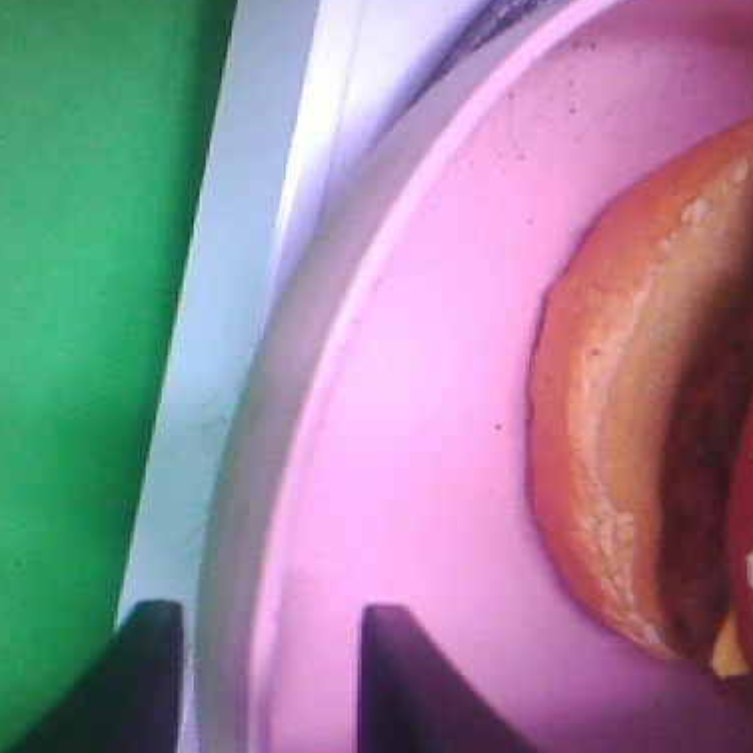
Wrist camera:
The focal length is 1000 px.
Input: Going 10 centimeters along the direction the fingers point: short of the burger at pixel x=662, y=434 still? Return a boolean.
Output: false
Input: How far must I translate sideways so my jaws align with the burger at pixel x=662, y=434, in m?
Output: Something like 0.070 meters to the right.
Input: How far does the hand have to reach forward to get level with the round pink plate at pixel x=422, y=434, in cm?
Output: Approximately 6.8 centimeters.
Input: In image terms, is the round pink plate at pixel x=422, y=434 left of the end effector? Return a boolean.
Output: false
